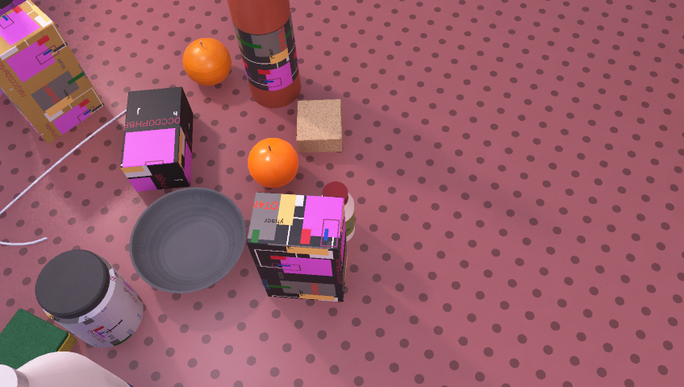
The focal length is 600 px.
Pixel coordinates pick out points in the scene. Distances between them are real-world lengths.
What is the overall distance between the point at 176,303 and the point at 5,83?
34.9 cm

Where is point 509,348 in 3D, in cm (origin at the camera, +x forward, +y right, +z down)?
(69.6, 19.5, 18.0)

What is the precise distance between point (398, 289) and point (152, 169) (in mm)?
350

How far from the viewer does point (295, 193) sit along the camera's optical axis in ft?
2.65

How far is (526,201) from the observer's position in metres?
0.79

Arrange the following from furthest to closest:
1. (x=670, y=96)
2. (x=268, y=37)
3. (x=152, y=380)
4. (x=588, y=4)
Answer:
(x=588, y=4)
(x=670, y=96)
(x=268, y=37)
(x=152, y=380)

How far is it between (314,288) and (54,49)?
453mm

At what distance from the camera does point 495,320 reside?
713 millimetres

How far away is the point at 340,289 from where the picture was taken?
2.263 ft

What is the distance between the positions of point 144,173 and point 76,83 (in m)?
0.17

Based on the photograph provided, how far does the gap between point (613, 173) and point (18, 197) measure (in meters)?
0.81

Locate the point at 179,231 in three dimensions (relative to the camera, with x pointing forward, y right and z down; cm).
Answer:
(77.9, -21.1, 5.0)

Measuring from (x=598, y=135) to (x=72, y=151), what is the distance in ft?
2.43

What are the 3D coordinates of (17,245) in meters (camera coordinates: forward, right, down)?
(0.780, -0.423, 0.068)

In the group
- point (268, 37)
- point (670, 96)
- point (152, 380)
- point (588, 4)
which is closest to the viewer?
point (152, 380)

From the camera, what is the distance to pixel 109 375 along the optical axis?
485mm

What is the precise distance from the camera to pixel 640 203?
78.3 centimetres

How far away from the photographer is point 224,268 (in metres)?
0.74

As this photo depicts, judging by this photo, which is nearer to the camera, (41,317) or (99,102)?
(41,317)

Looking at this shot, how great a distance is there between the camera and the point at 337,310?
725 mm

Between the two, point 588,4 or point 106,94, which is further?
point 588,4

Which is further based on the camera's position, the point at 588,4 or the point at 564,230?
the point at 588,4

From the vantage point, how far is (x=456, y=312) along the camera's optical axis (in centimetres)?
71.9
